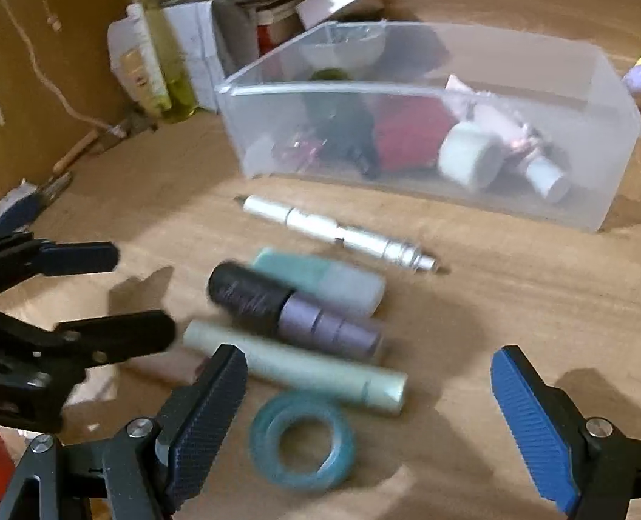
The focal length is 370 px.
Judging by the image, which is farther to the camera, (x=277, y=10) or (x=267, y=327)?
(x=277, y=10)

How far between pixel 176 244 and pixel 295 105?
0.405ft

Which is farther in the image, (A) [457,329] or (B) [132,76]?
(B) [132,76]

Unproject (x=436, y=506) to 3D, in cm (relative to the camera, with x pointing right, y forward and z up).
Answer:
(4.0, 11.2, -9.2)

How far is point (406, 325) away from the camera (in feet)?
0.556

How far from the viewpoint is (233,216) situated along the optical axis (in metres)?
0.255

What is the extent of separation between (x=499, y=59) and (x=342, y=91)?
0.174 metres

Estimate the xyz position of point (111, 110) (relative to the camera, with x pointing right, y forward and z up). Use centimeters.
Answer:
(-31.5, 46.1, 21.7)

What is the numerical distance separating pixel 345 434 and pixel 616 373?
0.123m

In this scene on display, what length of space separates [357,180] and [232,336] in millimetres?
134

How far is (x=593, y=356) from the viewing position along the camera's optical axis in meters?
0.132

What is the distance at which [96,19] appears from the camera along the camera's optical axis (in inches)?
14.86

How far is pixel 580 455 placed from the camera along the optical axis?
5.7 centimetres

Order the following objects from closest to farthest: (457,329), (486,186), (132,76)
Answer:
1. (457,329)
2. (486,186)
3. (132,76)

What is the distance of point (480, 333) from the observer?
15.7 centimetres

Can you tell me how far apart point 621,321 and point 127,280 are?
0.296m

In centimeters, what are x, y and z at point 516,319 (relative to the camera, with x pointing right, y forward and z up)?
(9.1, 15.6, -2.9)

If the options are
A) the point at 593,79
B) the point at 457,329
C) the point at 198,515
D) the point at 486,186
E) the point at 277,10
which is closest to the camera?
the point at 198,515

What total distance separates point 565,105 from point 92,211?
44.8 centimetres

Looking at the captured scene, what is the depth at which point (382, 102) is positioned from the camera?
18.7cm

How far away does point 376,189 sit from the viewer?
0.797 feet

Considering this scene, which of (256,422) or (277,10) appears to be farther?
(277,10)

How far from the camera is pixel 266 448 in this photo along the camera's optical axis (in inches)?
5.01
